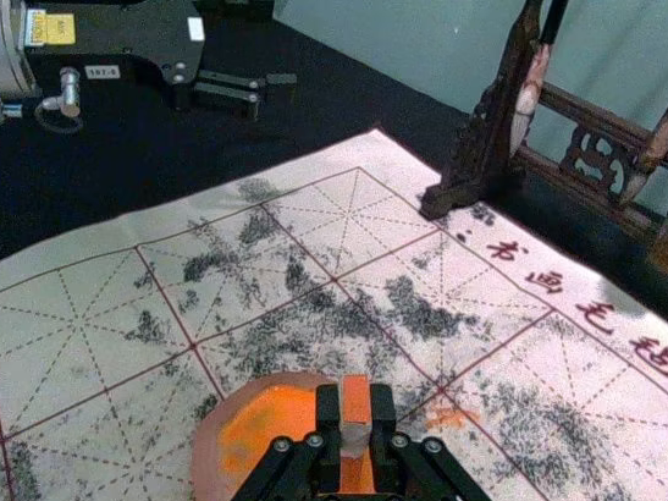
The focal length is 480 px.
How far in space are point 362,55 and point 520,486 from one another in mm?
517

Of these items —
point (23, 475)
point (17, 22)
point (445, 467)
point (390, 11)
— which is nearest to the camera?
point (445, 467)

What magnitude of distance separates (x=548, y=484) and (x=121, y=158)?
391 mm

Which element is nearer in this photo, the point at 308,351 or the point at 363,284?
the point at 308,351

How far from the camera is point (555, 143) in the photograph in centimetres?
42.2

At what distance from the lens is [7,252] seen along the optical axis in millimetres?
321

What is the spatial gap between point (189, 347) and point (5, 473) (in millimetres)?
99

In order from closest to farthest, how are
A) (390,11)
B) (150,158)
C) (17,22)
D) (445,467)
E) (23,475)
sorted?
(445,467) < (23,475) < (17,22) < (150,158) < (390,11)

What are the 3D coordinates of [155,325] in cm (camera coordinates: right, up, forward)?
(-10.5, -4.4, 28.3)

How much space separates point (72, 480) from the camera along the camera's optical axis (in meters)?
0.217

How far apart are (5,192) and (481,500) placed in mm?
398

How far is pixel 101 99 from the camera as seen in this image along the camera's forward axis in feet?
1.617

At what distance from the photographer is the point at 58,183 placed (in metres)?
0.381

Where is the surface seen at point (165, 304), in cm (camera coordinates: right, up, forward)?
(-10.3, -3.3, 29.4)

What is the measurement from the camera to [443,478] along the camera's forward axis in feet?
0.436

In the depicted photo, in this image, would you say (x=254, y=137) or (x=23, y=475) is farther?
(x=254, y=137)

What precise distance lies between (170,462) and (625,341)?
0.260 meters

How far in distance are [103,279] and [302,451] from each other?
221 millimetres

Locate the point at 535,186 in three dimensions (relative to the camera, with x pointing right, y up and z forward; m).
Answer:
(0.170, 0.054, 0.404)

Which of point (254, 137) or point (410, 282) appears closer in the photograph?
point (410, 282)

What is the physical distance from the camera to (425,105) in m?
0.512

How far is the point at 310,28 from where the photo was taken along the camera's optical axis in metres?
0.660

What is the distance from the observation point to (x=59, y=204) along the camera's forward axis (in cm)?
36.2
